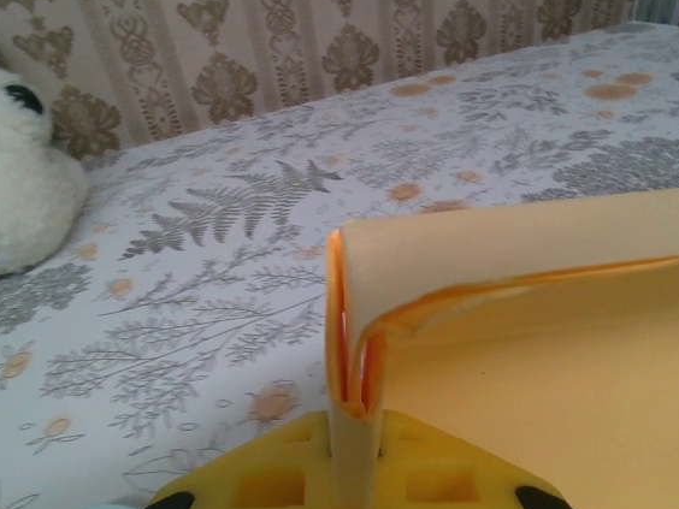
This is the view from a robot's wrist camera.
Input: Pick the farther one: the spot at (283, 137) or the spot at (30, 314).
Output: The spot at (283, 137)
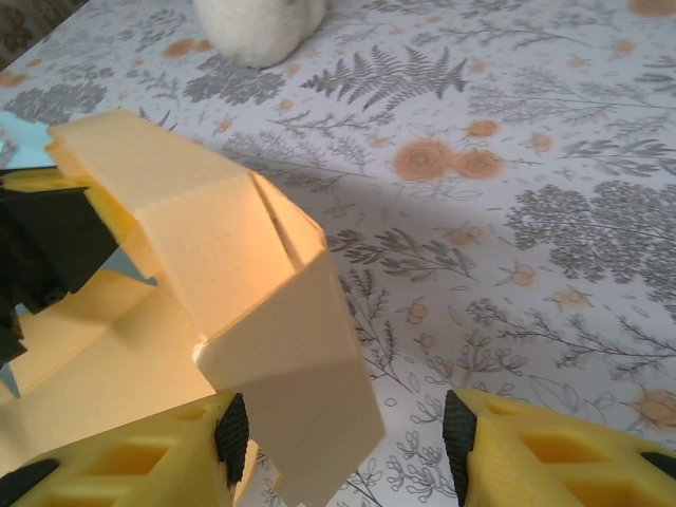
Input: Pick the farther one: the spot at (537, 237) or the spot at (359, 66).
Output: The spot at (359, 66)
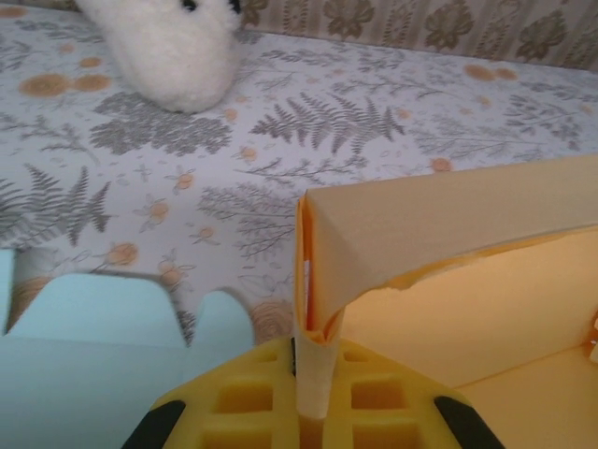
Input: Pick the farther one: the spot at (62, 129) or the spot at (210, 345).
Output: The spot at (62, 129)
